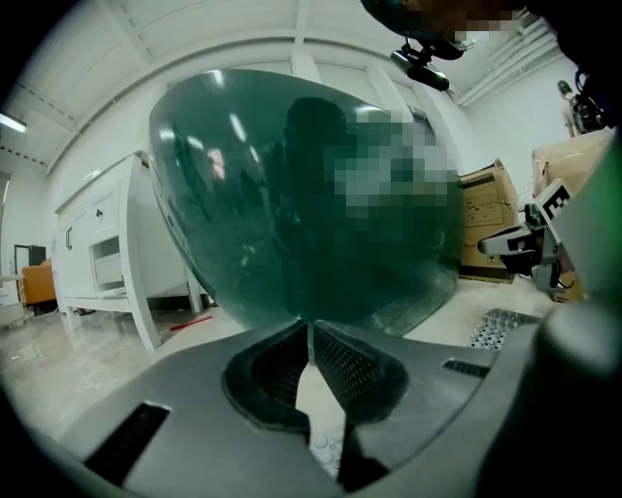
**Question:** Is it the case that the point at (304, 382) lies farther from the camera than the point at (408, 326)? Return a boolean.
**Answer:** false

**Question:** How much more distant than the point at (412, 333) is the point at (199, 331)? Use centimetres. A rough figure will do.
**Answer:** 14 cm

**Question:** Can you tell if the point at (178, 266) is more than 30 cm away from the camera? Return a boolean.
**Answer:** true

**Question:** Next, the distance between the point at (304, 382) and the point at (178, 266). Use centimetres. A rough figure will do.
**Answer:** 82 cm

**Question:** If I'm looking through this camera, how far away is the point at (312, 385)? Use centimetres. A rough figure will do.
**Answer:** 24 cm

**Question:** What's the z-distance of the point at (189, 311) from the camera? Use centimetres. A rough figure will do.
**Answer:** 67 cm

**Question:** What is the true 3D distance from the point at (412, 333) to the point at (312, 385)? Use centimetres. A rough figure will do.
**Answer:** 30 cm

